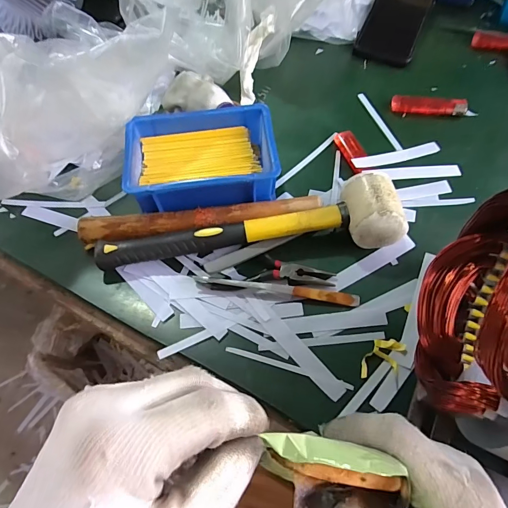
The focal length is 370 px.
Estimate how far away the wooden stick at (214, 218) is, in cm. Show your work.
Edges: (77, 233), (320, 199)
Physical span across the view ~ 24.1 cm
Span in pixels = sqrt((320 - 77)**2 + (233 - 199)**2) = 245 px
Distance from the camera = focal length * physical span / span in pixels = 370 * 24.1 / 245 = 36.4 cm
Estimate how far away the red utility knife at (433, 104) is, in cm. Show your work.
Edges: (390, 109), (475, 113)
Physical span across the view ~ 10.0 cm
Span in pixels = sqrt((475 - 390)**2 + (113 - 109)**2) = 85 px
Distance from the camera = focal length * physical span / span in pixels = 370 * 10.0 / 85 = 43.5 cm
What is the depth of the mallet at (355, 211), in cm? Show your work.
Edges: (95, 243), (405, 219)
Physical span across the view ~ 29.1 cm
Span in pixels = sqrt((405 - 95)**2 + (243 - 219)**2) = 311 px
Distance from the camera = focal length * physical span / span in pixels = 370 * 29.1 / 311 = 34.6 cm
